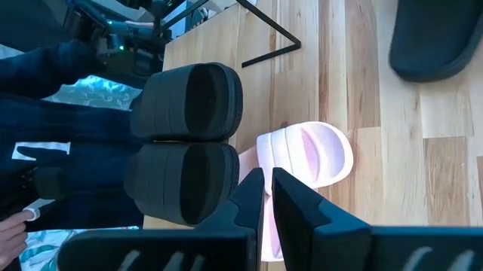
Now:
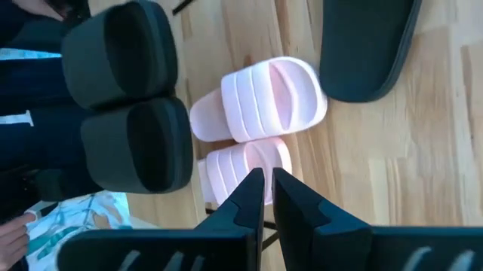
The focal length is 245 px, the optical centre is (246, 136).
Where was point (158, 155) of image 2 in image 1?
[200, 190]
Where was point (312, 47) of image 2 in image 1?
[345, 127]
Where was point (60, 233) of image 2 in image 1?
[33, 251]
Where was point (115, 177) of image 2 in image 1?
[156, 201]
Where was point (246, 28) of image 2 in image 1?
[289, 99]
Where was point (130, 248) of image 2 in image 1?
on the gripper
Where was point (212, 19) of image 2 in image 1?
[259, 85]
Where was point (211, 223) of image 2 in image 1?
on the gripper
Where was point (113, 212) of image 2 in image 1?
hidden
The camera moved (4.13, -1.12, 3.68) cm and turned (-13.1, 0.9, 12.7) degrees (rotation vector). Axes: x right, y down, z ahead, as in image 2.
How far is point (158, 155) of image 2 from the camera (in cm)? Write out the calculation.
Match in image 1: (200, 190)
Lens distortion: small
Without the rotation = (200, 190) rotated by (13.1, -0.9, -12.7) degrees = (204, 143)
Parallax in x = 204 − 158 = 46 px
Pixels from centre = 204 − 246 = -42 px
Depth = (focal length × move right − pixels from centre × move ahead) ÷ parallax = (245 × 4.13 − (-42) × 3.68) ÷ 46 = (1011.85 − (-154.56)) ÷ 46 = 1166.41 ÷ 46 = 25.4 cm
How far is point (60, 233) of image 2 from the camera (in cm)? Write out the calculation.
Match in image 1: (33, 251)
Lens distortion: small
Without the rotation = (33, 251) rotated by (13.1, -0.9, -12.7) degrees = (69, 229)
Parallax in x = 69 − 60 = 9 px, too small to triangulate
Depth by eye ≈ 173.0 cm
